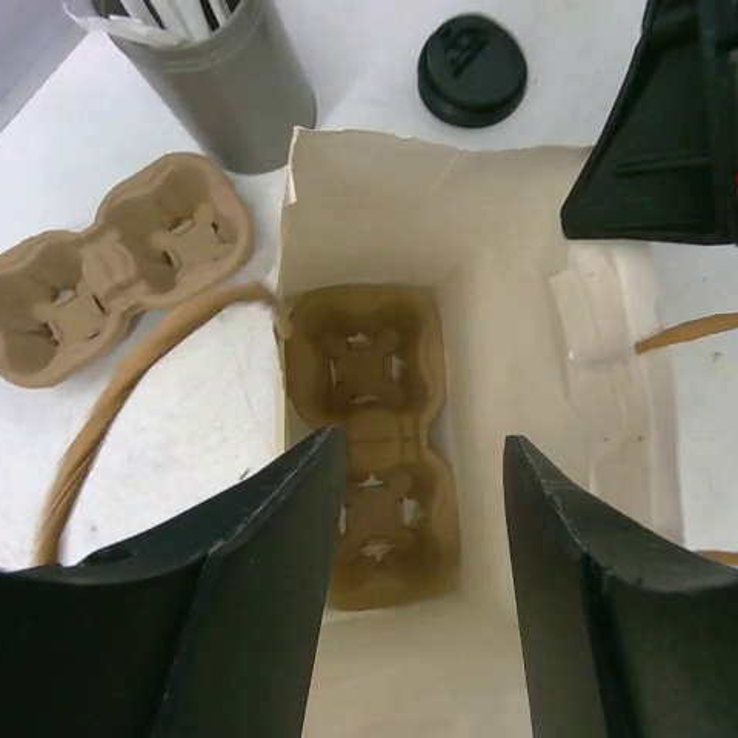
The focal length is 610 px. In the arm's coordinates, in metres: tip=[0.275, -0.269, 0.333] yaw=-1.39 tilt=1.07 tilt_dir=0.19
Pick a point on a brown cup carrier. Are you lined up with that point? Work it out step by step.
Brown cup carrier: pixel (56, 300)
Going straight down, the gripper lands at: (445, 474)
Offset right in the picture ≈ -0.308 m
Offset up in the picture ≈ 0.134 m
Picture right, in the arm's axes = (cos(yaw), sin(yaw)) = (cos(-1.39), sin(-1.39)) = (0.180, -0.984)
Picture up, in the arm's axes = (-sin(yaw), cos(yaw)) = (0.984, 0.180)
Move = offset right × picture right + offset up × picture up = -0.308 × (0.180, -0.984) + 0.134 × (0.984, 0.180) = (0.076, 0.327) m
Target = tip + move = (0.275, -0.269) + (0.076, 0.327) = (0.351, 0.058) m
Length of the move = √(0.076² + 0.327²) = 0.336 m
Lined up (within 0.02 m)? 0.336 ≥ 0.02, so no
